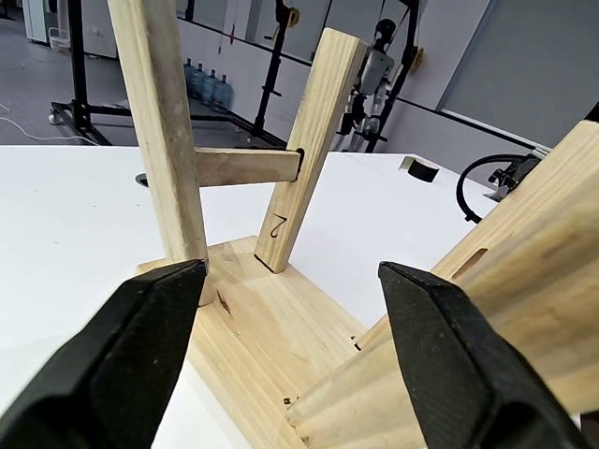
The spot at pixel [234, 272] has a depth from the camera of 0.281 m.
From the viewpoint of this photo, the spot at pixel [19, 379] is 0.171 m away.
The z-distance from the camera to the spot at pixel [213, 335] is 0.214 m.
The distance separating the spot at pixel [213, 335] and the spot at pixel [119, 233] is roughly 0.177 m.
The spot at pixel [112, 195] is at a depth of 0.356 m.
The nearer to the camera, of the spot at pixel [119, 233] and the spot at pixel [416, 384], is the spot at pixel [416, 384].
